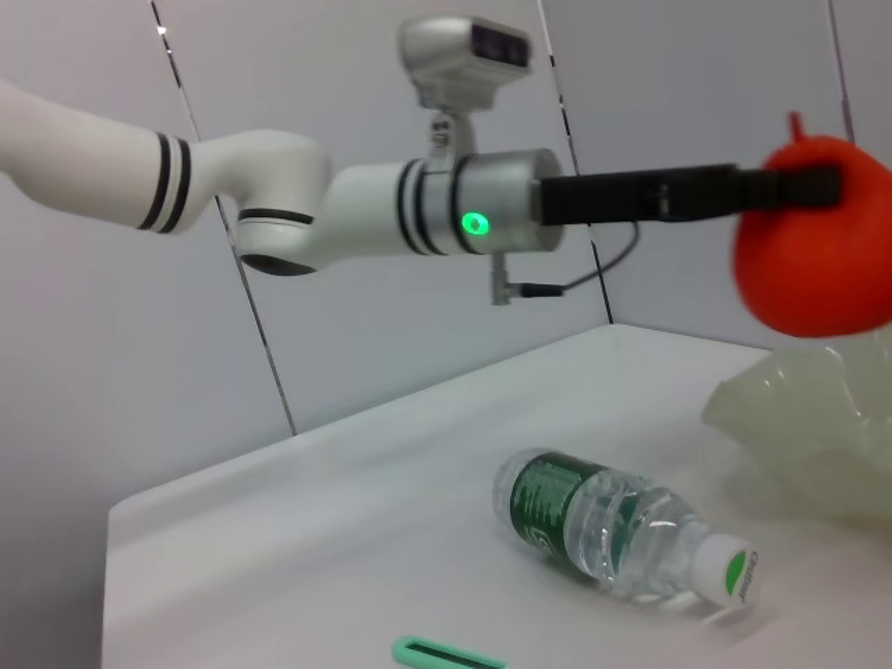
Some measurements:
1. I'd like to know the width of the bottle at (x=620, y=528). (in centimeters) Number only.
6.0
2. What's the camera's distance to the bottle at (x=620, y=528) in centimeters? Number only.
43.3
